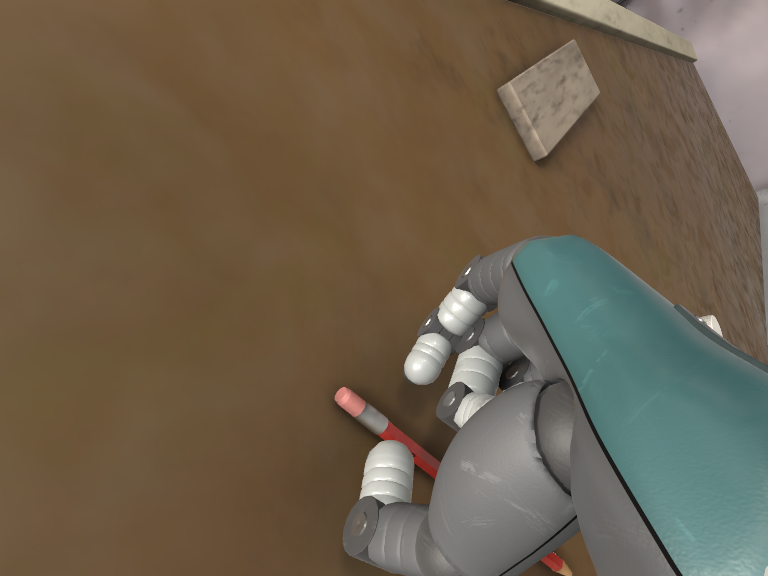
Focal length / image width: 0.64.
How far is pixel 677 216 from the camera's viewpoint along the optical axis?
0.64 meters

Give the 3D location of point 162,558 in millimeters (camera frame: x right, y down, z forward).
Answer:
(-60, 73, 134)

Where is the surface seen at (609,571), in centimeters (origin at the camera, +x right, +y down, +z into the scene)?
(3.4, 4.3, 7.5)

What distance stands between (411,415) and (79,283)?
0.443ft

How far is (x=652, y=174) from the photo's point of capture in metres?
0.61

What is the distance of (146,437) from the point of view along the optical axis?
0.14m

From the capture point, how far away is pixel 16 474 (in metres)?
0.12

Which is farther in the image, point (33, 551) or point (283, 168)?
point (283, 168)

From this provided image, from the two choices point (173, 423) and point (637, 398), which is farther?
point (173, 423)

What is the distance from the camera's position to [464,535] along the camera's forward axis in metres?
0.10

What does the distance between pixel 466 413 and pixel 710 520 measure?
0.308ft

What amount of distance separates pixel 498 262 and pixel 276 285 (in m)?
0.08

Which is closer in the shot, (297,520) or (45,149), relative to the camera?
(45,149)

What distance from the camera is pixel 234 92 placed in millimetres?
194

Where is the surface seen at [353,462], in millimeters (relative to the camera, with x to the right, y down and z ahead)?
(-11, 65, 186)

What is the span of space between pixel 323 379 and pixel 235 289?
47mm

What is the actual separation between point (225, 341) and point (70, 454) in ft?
0.17

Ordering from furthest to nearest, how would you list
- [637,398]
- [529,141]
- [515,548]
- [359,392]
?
[529,141]
[359,392]
[515,548]
[637,398]

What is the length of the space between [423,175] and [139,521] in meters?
0.20

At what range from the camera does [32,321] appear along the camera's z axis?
12.8 cm

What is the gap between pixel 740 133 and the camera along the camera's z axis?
131.9 cm

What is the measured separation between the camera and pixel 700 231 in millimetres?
712

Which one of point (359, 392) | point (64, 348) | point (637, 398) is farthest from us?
point (359, 392)
